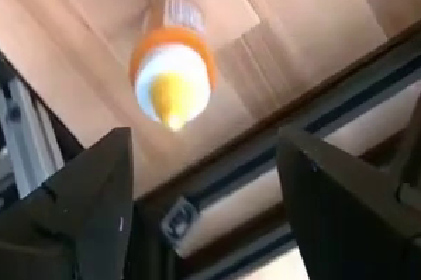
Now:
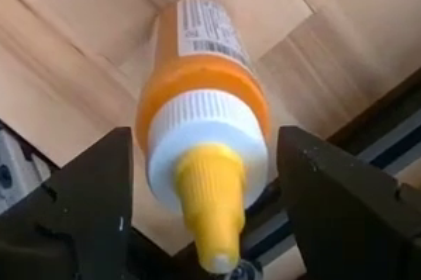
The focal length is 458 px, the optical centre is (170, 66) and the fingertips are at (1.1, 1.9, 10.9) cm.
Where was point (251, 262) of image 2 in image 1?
[192, 204]
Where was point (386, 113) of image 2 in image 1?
[305, 103]
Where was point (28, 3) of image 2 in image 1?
out of view
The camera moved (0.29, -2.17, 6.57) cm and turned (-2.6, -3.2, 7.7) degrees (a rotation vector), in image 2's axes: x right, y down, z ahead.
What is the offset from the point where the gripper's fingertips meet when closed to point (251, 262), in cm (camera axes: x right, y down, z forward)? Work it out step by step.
Same point in image 1: (192, 204)
Lens distortion: small
With the camera's turn undone = (192, 204) rotated by (2.6, 3.2, -7.7) degrees = (234, 176)
Disparity in y = 176 − 262 = -86 px
Pixels from centre = 176 − 66 = 110 px
Depth = (focal length × move down − pixels from centre × move ahead) ÷ disparity = (458 × (-2.17) − 110 × 6.57) ÷ (-86) = (-993.86 − 722.7) ÷ (-86) = -1716.56 ÷ (-86) = 20.0 cm
Right of the camera = (x − centre x) × depth ÷ focal length = (251 − 170) × 20.0 ÷ 458 = 3.5 cm
Down from the camera = (y − centre y) × depth ÷ focal length = (262 − 66) × 20.0 ÷ 458 = 8.6 cm
Offset = (right, down, depth) − fingertips = (3.5, 8.6, 20.0) − (1.1, 1.9, 10.9) = (2.4, 6.7, 9.1) cm
Between the fingers? no
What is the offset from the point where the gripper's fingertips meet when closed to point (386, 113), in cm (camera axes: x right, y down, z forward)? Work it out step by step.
Same point in image 1: (305, 103)
Lens distortion: small
With the camera's turn undone = (305, 103) rotated by (2.6, 3.2, -7.7) degrees = (335, 62)
Disparity in x = 335 − 386 = -51 px
Pixels from centre = 335 − 170 = 165 px
Depth = (focal length × move right − pixels from centre × move ahead) ÷ disparity = (458 × 0.29 − 165 × 6.57) ÷ (-51) = (132.82 − 1084.05) ÷ (-51) = -951.23 ÷ (-51) = 18.7 cm
Right of the camera = (x − centre x) × depth ÷ focal length = (386 − 170) × 18.7 ÷ 458 = 8.8 cm
Down from the camera = (y − centre y) × depth ÷ focal length = (113 − 66) × 18.7 ÷ 458 = 1.9 cm
Offset = (right, down, depth) − fingertips = (8.8, 1.9, 18.7) − (1.1, 1.9, 10.9) = (7.7, 0.0, 7.8) cm
Between the fingers? no
